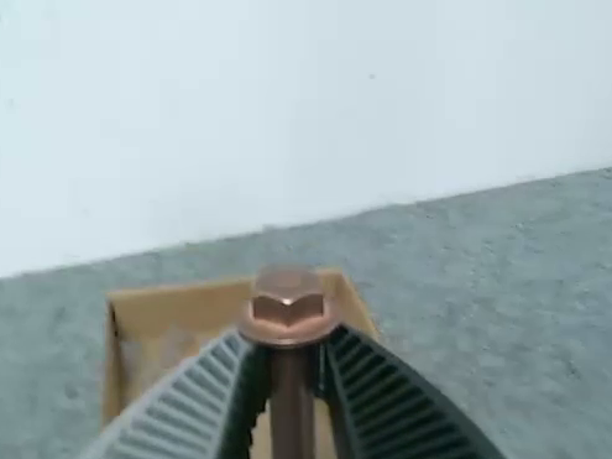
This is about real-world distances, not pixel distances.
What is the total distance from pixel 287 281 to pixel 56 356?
27.8 cm

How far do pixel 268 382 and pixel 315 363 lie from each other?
0.040 ft

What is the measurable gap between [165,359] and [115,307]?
0.05 m

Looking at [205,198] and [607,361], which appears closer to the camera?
[607,361]

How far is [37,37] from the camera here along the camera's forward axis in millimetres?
365

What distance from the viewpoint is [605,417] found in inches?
12.07

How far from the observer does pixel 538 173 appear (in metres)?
0.59

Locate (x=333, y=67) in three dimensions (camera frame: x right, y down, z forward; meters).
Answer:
(0.022, -0.128, 0.442)

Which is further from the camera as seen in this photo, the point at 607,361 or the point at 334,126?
the point at 334,126

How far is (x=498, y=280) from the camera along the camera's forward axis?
402mm

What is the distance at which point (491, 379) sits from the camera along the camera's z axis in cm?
32.8

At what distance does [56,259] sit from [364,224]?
0.25 metres

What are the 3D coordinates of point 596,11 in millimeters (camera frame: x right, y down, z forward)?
(260, -195, 493)

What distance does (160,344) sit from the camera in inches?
14.22

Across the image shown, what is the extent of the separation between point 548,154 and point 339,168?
9.39 inches

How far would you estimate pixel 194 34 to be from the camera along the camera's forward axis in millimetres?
395

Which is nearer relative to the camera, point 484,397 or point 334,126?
point 484,397

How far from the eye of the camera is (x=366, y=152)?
0.50 metres

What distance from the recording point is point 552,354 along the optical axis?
1.134 feet

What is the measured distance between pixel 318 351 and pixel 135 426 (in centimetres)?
4.1

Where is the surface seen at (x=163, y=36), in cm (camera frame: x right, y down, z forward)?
(-9.6, -13.1, 38.9)
